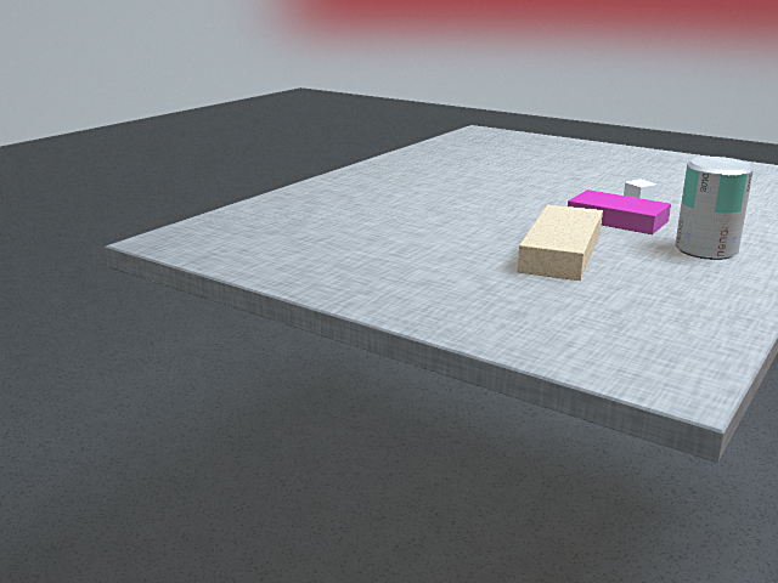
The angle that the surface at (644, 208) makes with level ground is 2 deg.
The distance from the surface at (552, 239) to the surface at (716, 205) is 0.197 metres.
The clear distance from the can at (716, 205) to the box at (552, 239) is 0.093 metres.
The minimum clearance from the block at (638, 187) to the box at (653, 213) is 0.042 metres.
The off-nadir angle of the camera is 67 deg.
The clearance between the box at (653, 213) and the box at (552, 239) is 0.039 metres.
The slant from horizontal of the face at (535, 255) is 90 deg.
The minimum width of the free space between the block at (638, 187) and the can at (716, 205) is 0.147 metres.
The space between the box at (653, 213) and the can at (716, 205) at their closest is 0.039 metres.
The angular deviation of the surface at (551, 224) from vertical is 90 deg.
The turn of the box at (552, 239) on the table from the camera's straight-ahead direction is 21 deg.
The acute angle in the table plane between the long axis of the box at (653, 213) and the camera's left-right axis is 35 deg.
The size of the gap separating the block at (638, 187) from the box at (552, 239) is 0.150 metres.
